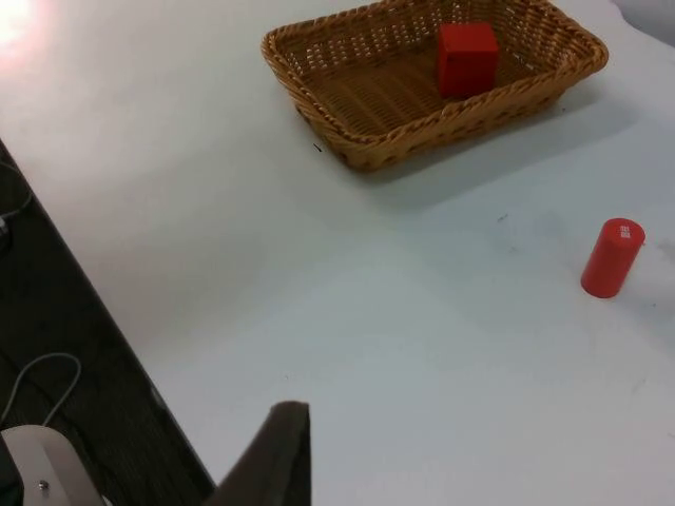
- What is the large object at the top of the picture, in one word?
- Basket
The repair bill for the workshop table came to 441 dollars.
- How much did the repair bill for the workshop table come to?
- The repair bill came to 441 dollars.
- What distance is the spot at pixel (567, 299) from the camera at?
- 488 millimeters
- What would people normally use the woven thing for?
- Holding or carrying items
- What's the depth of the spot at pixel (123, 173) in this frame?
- 579 millimeters
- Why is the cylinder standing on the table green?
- It isn't green; it's red.
